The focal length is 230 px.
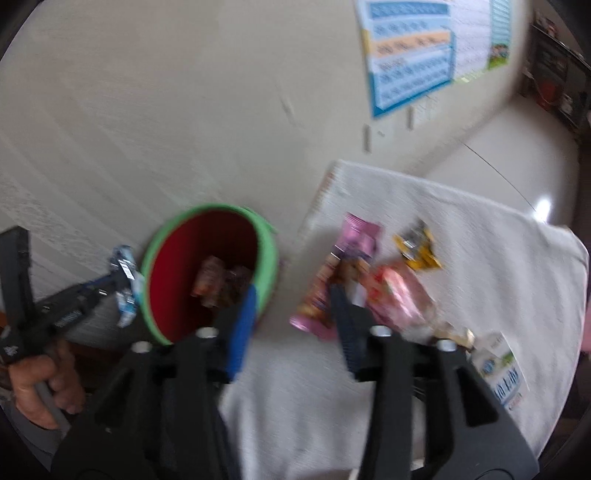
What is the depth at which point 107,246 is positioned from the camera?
0.34 metres

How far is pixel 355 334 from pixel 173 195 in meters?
0.38

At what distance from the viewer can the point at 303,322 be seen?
0.22 meters

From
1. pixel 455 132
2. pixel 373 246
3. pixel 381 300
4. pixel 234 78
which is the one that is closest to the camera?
pixel 381 300

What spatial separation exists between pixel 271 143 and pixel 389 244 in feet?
0.88

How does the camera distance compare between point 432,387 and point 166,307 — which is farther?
point 166,307

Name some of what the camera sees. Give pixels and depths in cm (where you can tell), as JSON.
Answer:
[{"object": "pink wrapper", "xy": [355, 240], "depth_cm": 24.5}, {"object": "white cloth", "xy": [480, 229], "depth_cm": 23.9}, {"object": "yellow wrapper", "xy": [417, 247], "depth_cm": 21.2}, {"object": "white carton", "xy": [502, 373]}]

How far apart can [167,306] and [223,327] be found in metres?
0.35

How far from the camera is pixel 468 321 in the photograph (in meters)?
0.20

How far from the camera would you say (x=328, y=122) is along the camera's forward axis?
41.4cm

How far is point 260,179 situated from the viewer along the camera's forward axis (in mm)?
441

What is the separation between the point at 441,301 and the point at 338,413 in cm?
17.9

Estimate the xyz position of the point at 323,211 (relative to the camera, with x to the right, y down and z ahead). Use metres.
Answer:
(0.042, -0.029, 0.319)

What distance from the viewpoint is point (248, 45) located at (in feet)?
0.77

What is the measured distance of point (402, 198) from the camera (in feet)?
0.97

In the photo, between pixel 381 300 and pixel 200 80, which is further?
pixel 200 80

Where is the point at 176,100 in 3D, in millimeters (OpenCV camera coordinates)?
(-164, -184, 246)

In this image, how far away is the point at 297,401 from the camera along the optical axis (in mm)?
212
